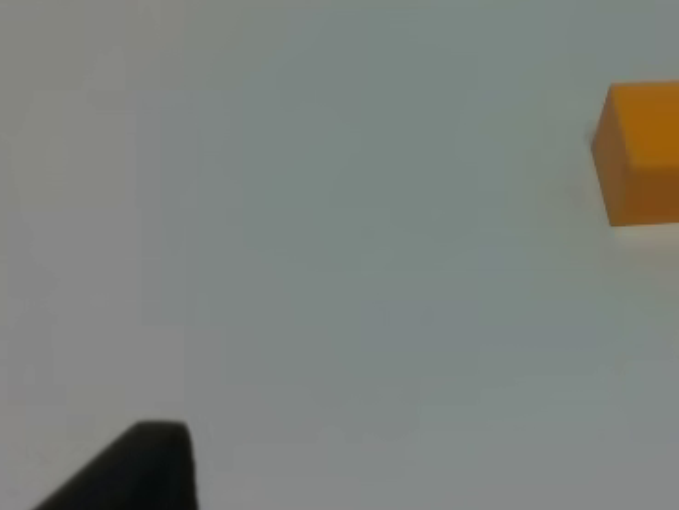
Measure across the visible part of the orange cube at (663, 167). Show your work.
Actual size ≈ 5.4 cm
Edge pixels: (659, 83), (667, 221)
Size in pixels = √((667 − 659)² + (221 − 83)²) = 138 px
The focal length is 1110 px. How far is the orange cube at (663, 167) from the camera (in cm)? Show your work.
Depth = focal length × actual size / size in pixels = 1110 × 5.4 / 138 = 43.4 cm
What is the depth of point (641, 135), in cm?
41.4
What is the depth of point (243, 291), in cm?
40.1
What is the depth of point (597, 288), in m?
0.420
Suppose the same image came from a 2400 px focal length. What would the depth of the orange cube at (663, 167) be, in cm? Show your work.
Depth = focal length × actual size / size in pixels = 2400 × 5.4 / 138 = 93.9 cm
